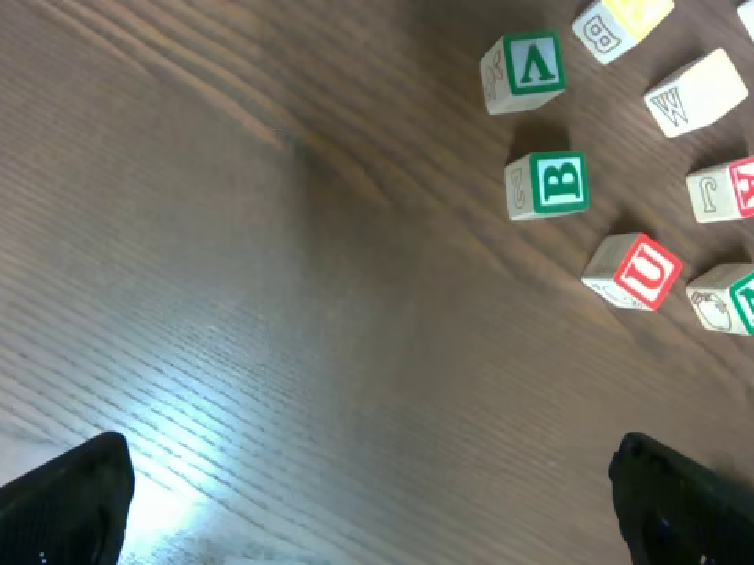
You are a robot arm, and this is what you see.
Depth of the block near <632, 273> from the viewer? 25.8 centimetres
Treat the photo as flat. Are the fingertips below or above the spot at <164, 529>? above
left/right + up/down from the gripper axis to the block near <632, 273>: right 13.5 centimetres; down 3.7 centimetres
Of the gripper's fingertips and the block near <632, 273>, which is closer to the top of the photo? the block near <632, 273>
